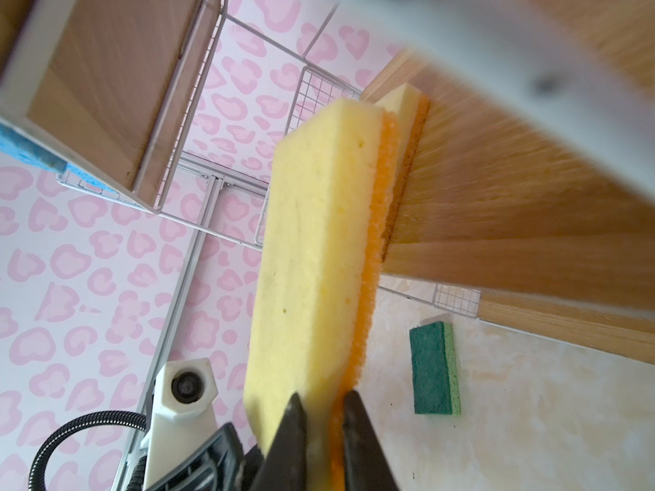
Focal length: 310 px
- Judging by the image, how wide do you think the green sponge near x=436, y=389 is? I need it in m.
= 0.067
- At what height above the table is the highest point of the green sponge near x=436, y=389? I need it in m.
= 0.022
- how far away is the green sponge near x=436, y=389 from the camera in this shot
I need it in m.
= 0.425
